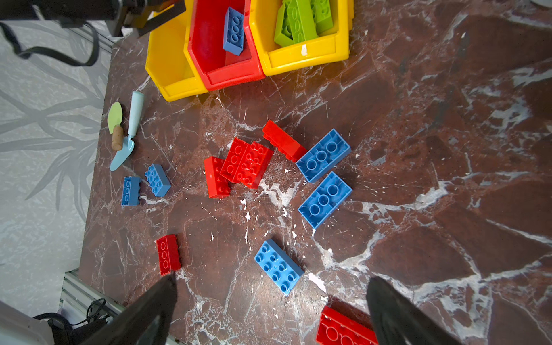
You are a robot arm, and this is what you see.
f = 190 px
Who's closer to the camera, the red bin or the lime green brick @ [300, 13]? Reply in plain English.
Between the red bin and the lime green brick @ [300, 13], the one that comes first in depth is the lime green brick.
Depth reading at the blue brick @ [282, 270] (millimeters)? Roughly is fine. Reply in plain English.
Looking through the camera, the blue brick @ [282, 270] is about 256mm away.
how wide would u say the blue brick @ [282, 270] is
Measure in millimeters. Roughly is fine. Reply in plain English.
The span of the blue brick @ [282, 270] from edge to edge is 37mm.
